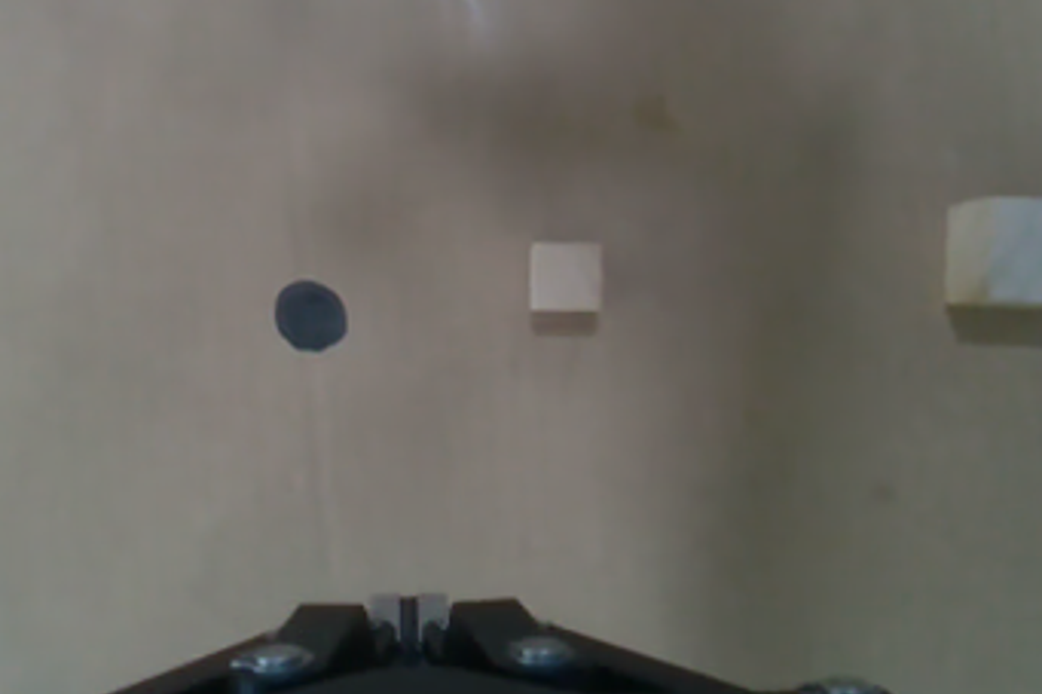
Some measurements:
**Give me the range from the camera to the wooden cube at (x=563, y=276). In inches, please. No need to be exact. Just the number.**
16

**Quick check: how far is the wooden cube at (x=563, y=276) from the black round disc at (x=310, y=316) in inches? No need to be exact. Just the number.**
3

